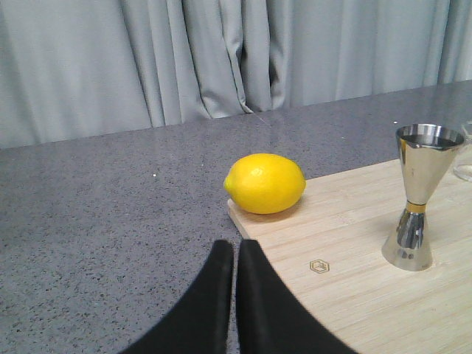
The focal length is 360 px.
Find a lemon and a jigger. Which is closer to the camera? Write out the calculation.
Lemon: at (264, 184), depth ≈ 35.4 cm
Jigger: at (428, 147), depth ≈ 26.2 cm
Depths: 26.2 < 35.4
Closer: jigger
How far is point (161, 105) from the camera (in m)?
0.697
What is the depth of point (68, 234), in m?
0.406
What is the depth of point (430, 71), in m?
0.863
